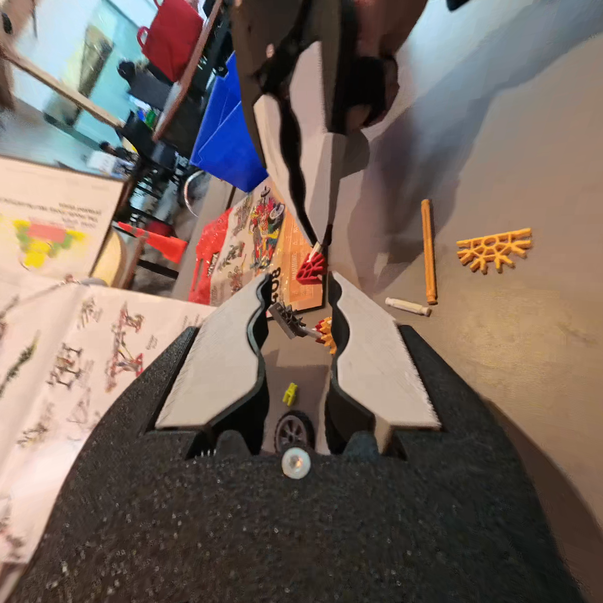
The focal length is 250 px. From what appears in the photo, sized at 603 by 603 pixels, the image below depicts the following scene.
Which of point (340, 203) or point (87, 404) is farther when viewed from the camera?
point (340, 203)

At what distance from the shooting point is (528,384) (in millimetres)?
133

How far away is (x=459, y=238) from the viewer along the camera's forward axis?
18.0 centimetres

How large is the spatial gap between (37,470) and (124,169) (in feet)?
15.628

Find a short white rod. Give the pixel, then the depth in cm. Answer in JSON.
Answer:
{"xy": [408, 306], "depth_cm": 18.7}

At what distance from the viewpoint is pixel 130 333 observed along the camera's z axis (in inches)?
6.75

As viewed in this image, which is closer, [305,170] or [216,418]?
[216,418]

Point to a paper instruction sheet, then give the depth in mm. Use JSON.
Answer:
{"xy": [81, 359], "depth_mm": 174}

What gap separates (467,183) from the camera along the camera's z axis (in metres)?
0.189

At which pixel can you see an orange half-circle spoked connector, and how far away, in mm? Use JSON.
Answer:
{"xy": [494, 249], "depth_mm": 157}

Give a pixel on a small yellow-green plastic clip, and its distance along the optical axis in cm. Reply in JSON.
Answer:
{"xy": [290, 393], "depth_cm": 23.8}

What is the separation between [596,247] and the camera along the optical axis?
131 millimetres

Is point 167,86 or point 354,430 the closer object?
point 354,430

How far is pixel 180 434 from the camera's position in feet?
0.198

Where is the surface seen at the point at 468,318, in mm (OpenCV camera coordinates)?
(106, 11, 161)

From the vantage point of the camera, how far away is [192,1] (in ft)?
6.566

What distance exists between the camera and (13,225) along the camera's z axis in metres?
0.243

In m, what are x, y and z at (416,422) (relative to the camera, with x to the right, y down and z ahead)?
(0.029, 0.030, 0.063)

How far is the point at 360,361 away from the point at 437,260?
0.472 feet

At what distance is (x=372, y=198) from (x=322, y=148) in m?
0.125

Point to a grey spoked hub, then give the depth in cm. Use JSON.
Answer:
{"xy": [293, 432], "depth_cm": 22.4}

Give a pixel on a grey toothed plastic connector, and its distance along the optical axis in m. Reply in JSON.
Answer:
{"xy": [287, 318], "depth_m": 0.191}

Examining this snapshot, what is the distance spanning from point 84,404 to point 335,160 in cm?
22.0
